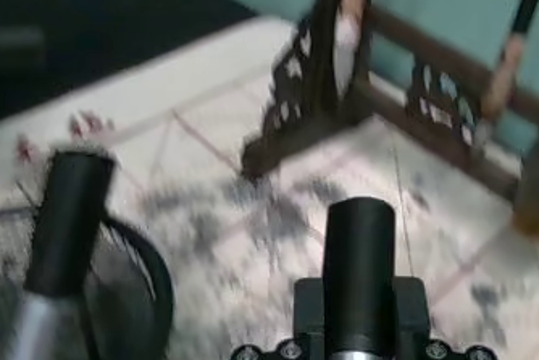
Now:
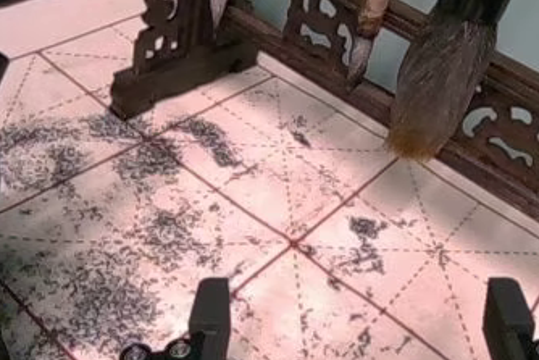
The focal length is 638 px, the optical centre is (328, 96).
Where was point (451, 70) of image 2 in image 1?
out of view
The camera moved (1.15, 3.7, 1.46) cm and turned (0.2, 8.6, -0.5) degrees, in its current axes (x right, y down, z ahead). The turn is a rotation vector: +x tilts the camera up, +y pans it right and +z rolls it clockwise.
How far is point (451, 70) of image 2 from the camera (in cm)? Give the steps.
Match in image 1: out of view, so can't triangulate
Depth by eye ≈ 22.7 cm
